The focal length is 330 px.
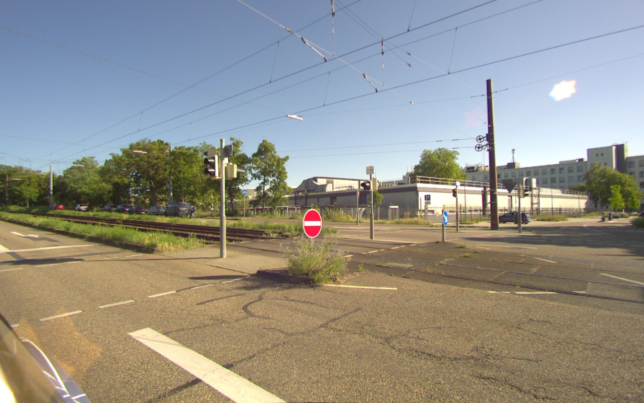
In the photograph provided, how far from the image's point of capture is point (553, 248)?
39.3ft

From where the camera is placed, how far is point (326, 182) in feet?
249

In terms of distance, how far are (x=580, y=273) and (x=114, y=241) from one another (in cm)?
1455

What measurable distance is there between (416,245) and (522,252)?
11.1ft

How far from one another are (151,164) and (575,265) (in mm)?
63478

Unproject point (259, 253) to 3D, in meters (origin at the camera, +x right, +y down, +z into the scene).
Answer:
(-1.71, 1.55, 10.01)

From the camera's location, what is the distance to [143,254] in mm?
10495

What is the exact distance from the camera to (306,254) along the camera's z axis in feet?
33.1

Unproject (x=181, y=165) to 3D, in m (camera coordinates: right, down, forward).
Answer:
(-21.62, -5.40, 53.59)

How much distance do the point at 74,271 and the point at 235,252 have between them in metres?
4.00

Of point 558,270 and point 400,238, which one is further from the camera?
point 400,238

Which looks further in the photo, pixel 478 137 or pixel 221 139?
pixel 478 137

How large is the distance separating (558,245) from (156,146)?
202 feet

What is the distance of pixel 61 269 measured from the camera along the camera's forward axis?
26.3ft

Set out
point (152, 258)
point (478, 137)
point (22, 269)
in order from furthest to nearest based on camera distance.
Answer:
1. point (478, 137)
2. point (152, 258)
3. point (22, 269)

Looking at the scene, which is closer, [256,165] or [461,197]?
[256,165]

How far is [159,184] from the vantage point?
2453 inches

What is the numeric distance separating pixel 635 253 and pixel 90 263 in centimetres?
1625

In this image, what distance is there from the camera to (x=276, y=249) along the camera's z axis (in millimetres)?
11002

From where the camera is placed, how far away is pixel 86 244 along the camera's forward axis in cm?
1343

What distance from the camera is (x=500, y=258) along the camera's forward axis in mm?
9243

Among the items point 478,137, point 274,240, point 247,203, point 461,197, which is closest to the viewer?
point 274,240

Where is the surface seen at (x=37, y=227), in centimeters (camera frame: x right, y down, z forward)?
(-1813, 170, 2173)
